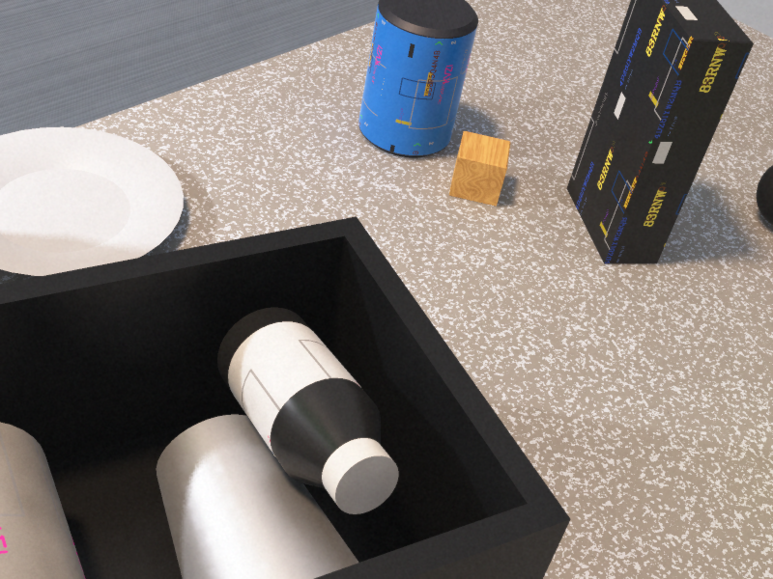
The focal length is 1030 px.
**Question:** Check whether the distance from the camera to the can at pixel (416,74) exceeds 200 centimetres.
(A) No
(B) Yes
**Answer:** (A) No

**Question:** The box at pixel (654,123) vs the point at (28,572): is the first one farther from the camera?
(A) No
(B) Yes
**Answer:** (B) Yes

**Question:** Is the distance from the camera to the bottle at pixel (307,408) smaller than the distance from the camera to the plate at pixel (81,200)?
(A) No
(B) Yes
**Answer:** (B) Yes

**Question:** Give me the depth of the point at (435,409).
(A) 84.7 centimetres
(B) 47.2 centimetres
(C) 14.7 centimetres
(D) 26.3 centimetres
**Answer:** (B) 47.2 centimetres

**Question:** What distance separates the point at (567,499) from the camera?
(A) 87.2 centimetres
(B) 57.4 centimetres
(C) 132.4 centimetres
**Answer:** (B) 57.4 centimetres

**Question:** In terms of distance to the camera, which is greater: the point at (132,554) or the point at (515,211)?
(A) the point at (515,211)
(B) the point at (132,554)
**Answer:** (A) the point at (515,211)

